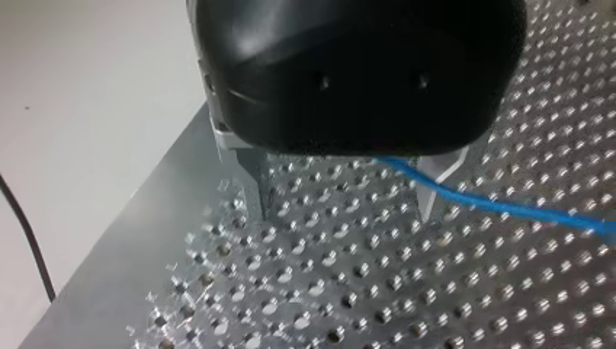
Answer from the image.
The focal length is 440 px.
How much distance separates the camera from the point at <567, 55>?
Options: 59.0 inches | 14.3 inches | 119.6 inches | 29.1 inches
14.3 inches
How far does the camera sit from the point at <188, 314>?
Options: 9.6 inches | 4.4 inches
9.6 inches
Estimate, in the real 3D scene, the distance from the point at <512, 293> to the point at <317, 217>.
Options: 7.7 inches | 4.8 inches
4.8 inches
